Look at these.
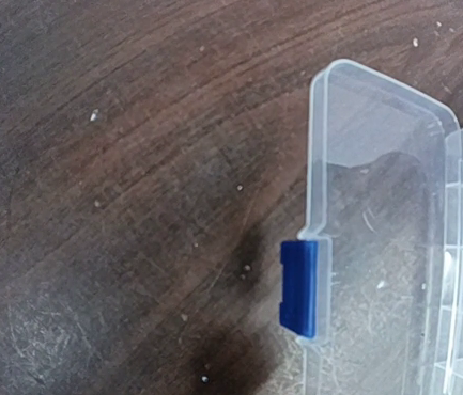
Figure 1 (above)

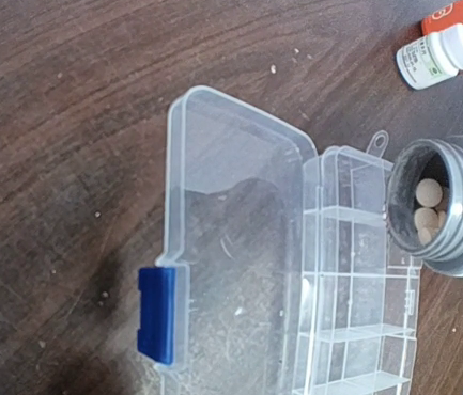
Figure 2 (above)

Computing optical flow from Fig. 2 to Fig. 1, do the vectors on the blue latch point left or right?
Right
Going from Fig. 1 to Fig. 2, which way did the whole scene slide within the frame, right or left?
Left
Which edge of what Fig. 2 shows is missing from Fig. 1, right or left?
Right
